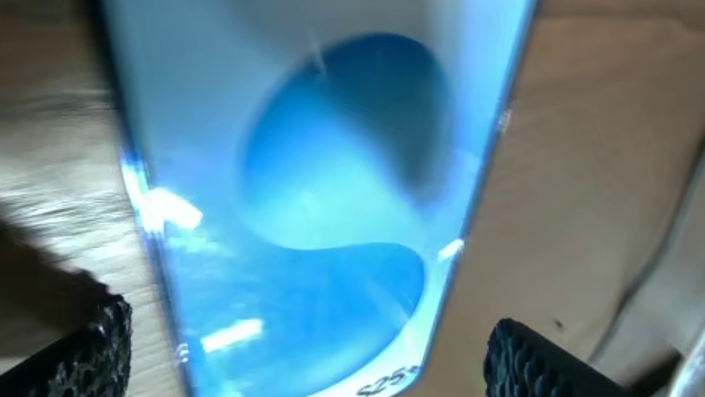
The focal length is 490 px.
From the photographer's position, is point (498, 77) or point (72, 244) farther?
point (498, 77)

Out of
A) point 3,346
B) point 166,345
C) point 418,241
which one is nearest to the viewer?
point 3,346

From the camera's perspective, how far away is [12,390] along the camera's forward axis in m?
0.062

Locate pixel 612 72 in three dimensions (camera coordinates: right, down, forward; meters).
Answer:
(0.070, -0.034, 0.137)

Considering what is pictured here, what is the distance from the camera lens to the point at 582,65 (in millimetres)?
127

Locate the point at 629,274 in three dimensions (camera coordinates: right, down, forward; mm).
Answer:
(143, 39, 269)

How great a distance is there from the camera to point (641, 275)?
284 mm

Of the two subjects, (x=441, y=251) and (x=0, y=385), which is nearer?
(x=0, y=385)

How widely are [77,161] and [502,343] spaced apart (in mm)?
79

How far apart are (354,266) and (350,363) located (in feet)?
0.144

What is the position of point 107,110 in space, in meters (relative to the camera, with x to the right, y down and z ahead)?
(-0.035, -0.012, 0.066)

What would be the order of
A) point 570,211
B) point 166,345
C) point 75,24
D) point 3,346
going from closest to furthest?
point 75,24
point 3,346
point 166,345
point 570,211

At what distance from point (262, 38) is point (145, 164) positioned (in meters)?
0.027

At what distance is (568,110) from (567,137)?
1.1cm

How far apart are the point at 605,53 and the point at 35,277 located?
0.138 metres

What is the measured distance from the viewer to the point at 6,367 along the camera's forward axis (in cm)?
8.2

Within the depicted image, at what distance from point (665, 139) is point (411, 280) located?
0.116 meters

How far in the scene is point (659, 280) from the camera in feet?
1.021

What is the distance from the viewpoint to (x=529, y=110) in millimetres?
126

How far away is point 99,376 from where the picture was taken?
0.087 m

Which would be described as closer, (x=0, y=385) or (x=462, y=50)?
(x=0, y=385)

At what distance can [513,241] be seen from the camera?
167mm

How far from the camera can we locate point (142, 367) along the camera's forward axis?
0.100m
